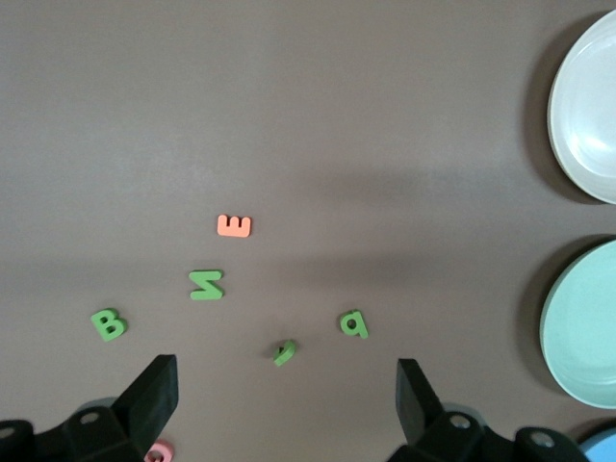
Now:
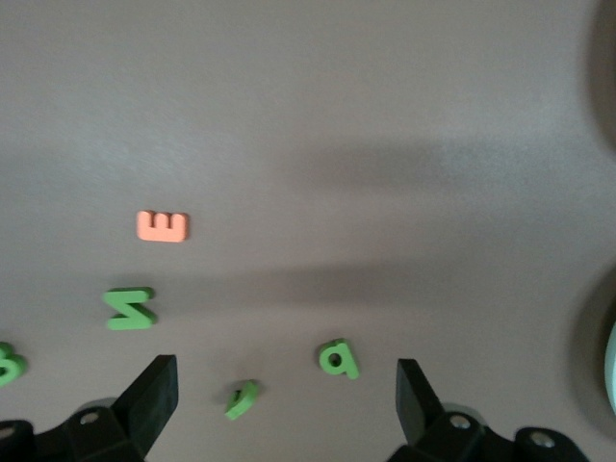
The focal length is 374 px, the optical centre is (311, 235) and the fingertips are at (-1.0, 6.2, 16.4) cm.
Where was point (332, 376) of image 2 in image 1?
[349, 336]
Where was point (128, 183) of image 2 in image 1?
[211, 195]
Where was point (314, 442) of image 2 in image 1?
[335, 387]
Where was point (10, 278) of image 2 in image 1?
[121, 261]
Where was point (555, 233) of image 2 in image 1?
[505, 236]
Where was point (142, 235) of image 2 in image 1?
[220, 231]
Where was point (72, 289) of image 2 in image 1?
[166, 269]
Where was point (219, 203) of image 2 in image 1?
[274, 210]
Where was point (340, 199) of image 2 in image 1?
[357, 210]
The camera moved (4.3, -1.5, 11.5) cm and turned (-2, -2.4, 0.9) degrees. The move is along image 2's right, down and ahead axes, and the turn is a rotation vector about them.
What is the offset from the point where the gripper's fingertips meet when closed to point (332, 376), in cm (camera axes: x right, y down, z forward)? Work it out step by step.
In image 1: (349, 336)
Lens distortion: small
Without the rotation = (349, 336) rotated by (2, 2.4, -0.9) degrees = (366, 322)
Shift in y = 322 - 376 = -54 px
Pixels from centre = 322 - 235 = 87 px
Depth = (focal length × move down - pixels from centre × move ahead) / shift = (374 × (-1.5) - 87 × 11.5) / (-54) = (-561 - 1000.5) / (-54) = -1561.5 / (-54) = 28.9 cm
Right of the camera = (x - centre x) × depth / focal length = (332 - 311) × 28.9 / 374 = 1.6 cm
Down from the camera = (y - centre y) × depth / focal length = (376 - 235) × 28.9 / 374 = 10.9 cm
Offset = (right, down, depth) - fingertips = (1.6, 10.9, 28.9) - (-1.0, 6.2, 16.4) = (2.6, 4.7, 12.5) cm
Is that point where the fingertips would close? no
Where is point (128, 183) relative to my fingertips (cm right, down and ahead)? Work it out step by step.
In image 1: (211, 195)
Lens distortion: small
Without the rotation = (211, 195) rotated by (2, 2.4, -0.9) degrees = (227, 184)
Shift in x = 227 - 128 = 99 px
Pixels from centre = 227 - 311 = -84 px
Depth = (focal length × move right - pixels from centre × move ahead) / shift = (374 × 4.3 - (-84) × 11.5) / 99 = (1608.2 - (-966)) / 99 = 2574.2 / 99 = 26.0 cm
Right of the camera = (x - centre x) × depth / focal length = (128 - 311) × 26.0 / 374 = -12.7 cm
Down from the camera = (y - centre y) × depth / focal length = (183 - 235) × 26.0 / 374 = -3.6 cm
Offset = (right, down, depth) - fingertips = (-12.7, -3.6, 26.0) - (-1.0, 6.2, 16.4) = (-11.7, -9.8, 9.6) cm
Is that point where the fingertips would close? no
